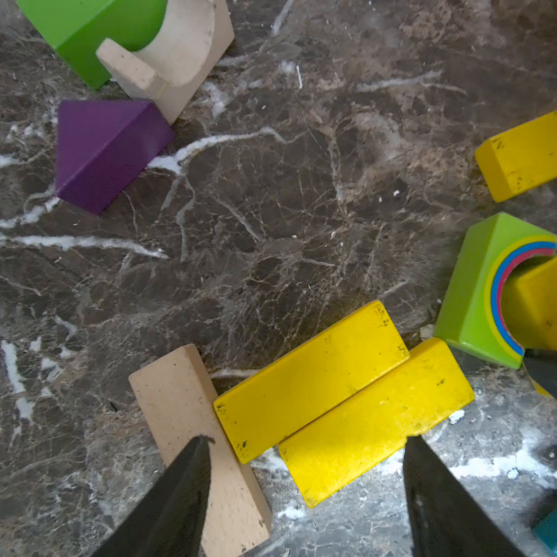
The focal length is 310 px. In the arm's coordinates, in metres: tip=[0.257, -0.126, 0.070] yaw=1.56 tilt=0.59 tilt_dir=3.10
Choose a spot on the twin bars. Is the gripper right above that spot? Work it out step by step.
Twin bars: pixel (313, 382)
Spot straight below the gripper: (304, 409)
Gap right in the picture ≈ 0.004 m
Gap up in the picture ≈ 0.011 m
Picture right, in the arm's axes = (cos(yaw), sin(yaw)) = (cos(1.56), sin(1.56)) = (0.011, 1.000)
Picture up, in the arm's axes = (-sin(yaw), cos(yaw)) = (-1.000, 0.011)
Move = gap right · picture right + gap up · picture up = 0.004 · (0.011, 1.000) + 0.011 · (-1.000, 0.011) = (-0.011, 0.004) m
Goal = tip + move = (0.257, -0.126) + (-0.011, 0.004) = (0.246, -0.122) m
Distance to move = √((-0.011)² + 0.004²) = 0.012 m
Lined up (within 0.02 m)? 0.012 < 0.02, so yes
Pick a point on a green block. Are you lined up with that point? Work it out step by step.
Green block: pixel (89, 34)
Spot straight below the gripper: (304, 409)
Gap right in the picture ≈ -0.099 m
Gap up in the picture ≈ 0.163 m
Picture right, in the arm's axes = (cos(yaw), sin(yaw)) = (cos(1.56), sin(1.56)) = (0.011, 1.000)
Picture up, in the arm's axes = (-sin(yaw), cos(yaw)) = (-1.000, 0.011)
Move = gap right · picture right + gap up · picture up = -0.099 · (0.011, 1.000) + 0.163 · (-1.000, 0.011) = (-0.164, -0.097) m
Goal = tip + move = (0.257, -0.126) + (-0.164, -0.097) = (0.093, -0.223) m
Distance to move = √((-0.164)² + (-0.097)²) = 0.191 m
Lined up (within 0.02 m)? 0.191 ≥ 0.02, so no
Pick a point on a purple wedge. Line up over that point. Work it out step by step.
Purple wedge: pixel (105, 155)
Spot straight below the gripper: (304, 409)
Gap right in the picture ≈ -0.088 m
Gap up in the picture ≈ 0.107 m
Picture right, in the arm's axes = (cos(yaw), sin(yaw)) = (cos(1.56), sin(1.56)) = (0.011, 1.000)
Picture up, in the arm's axes = (-sin(yaw), cos(yaw)) = (-1.000, 0.011)
Move = gap right · picture right + gap up · picture up = -0.088 · (0.011, 1.000) + 0.107 · (-1.000, 0.011) = (-0.108, -0.087) m
Goal = tip + move = (0.257, -0.126) + (-0.108, -0.087) = (0.149, -0.213) m
Distance to move = √((-0.108)² + (-0.087)²) = 0.139 m
Already lined up (within 0.02 m)? 0.139 ≥ 0.02, so no
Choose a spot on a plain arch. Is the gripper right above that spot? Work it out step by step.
Plain arch: pixel (172, 52)
Spot straight below the gripper: (304, 409)
Gap right in the picture ≈ -0.066 m
Gap up in the picture ≈ 0.166 m
Picture right, in the arm's axes = (cos(yaw), sin(yaw)) = (cos(1.56), sin(1.56)) = (0.011, 1.000)
Picture up, in the arm's axes = (-sin(yaw), cos(yaw)) = (-1.000, 0.011)
Move = gap right · picture right + gap up · picture up = -0.066 · (0.011, 1.000) + 0.166 · (-1.000, 0.011) = (-0.167, -0.064) m
Goal = tip + move = (0.257, -0.126) + (-0.167, -0.064) = (0.090, -0.190) m
Distance to move = √((-0.167)² + (-0.064)²) = 0.179 m
Lined up (within 0.02 m)? 0.179 ≥ 0.02, so no
